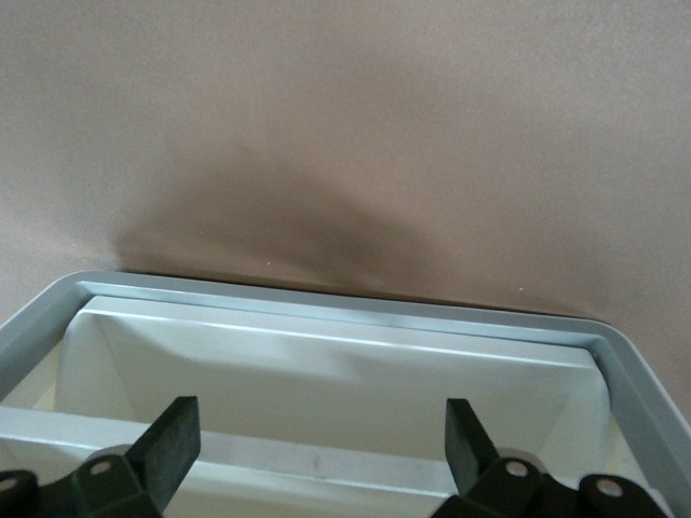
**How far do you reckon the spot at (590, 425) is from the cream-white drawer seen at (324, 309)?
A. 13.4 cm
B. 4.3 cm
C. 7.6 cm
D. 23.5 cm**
A

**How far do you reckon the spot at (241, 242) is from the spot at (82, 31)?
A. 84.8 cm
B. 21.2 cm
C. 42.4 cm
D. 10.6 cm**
D

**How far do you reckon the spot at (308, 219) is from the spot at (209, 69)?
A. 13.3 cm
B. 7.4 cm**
B

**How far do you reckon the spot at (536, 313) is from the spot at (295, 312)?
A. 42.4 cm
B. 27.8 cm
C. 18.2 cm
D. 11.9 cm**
D

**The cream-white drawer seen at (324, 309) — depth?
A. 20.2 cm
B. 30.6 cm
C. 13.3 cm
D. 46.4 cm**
A

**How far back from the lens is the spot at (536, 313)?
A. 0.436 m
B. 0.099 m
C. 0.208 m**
C

